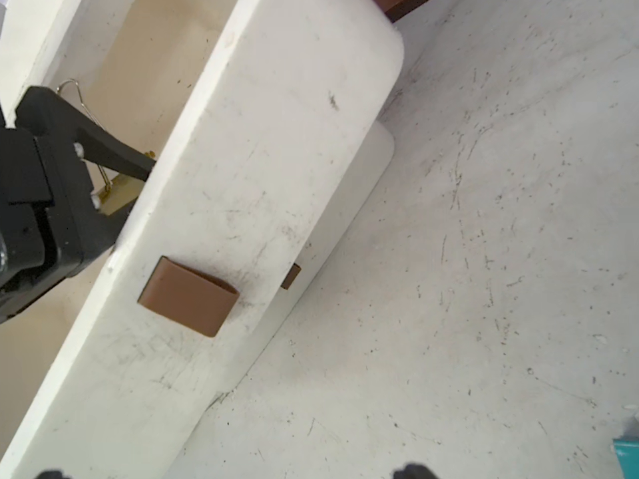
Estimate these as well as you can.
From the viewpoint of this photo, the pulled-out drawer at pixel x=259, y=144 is 17 centimetres away.
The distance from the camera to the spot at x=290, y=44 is 16 centimetres.
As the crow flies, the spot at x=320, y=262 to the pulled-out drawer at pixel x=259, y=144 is 24 centimetres.
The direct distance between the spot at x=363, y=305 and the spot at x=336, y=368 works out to 5 centimetres.
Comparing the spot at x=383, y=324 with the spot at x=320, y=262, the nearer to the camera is the spot at x=383, y=324.
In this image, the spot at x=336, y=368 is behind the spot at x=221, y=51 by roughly 20 centimetres.
